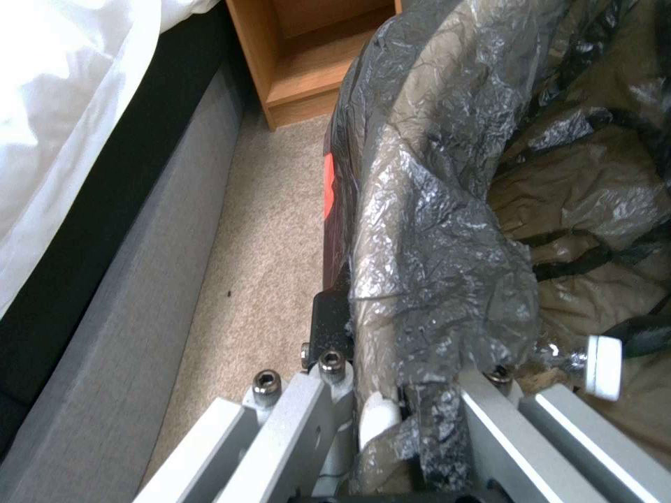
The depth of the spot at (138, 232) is 569 mm.
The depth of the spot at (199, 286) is 714 mm.
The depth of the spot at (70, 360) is 457 mm.
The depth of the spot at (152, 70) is 596 mm.
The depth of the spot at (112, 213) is 519 mm.
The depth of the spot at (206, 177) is 785 mm.
